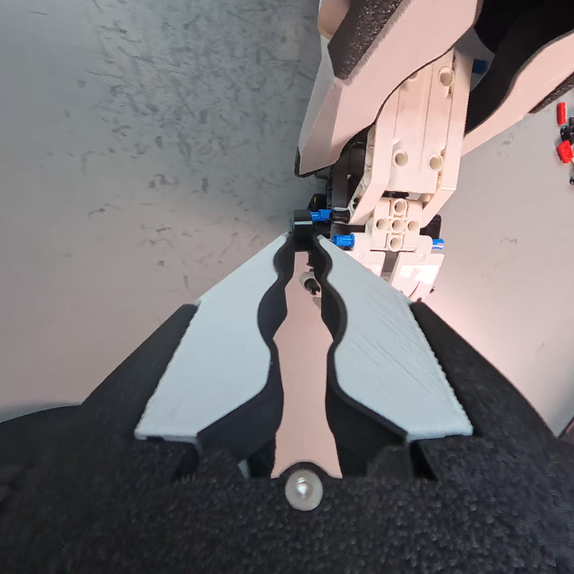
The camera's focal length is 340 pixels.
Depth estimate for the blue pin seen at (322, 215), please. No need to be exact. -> About 16cm from the camera.
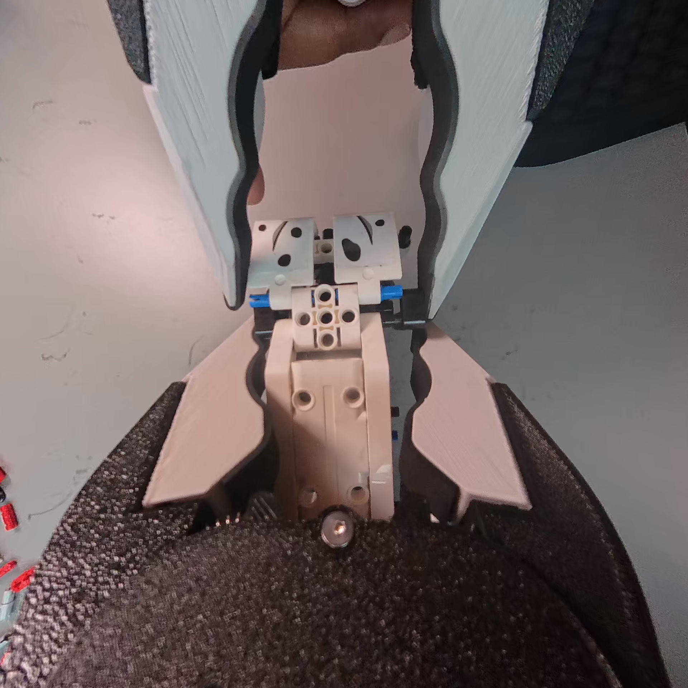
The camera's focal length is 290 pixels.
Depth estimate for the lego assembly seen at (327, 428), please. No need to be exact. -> About 9cm from the camera.
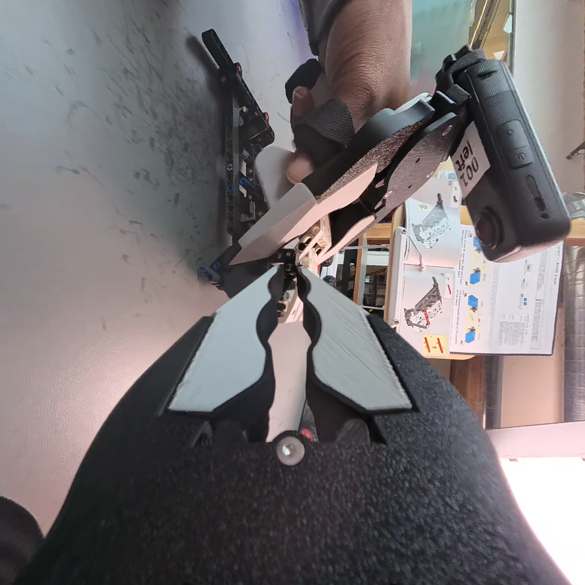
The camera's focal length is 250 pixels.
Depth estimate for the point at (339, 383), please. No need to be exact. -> About 7cm from the camera.
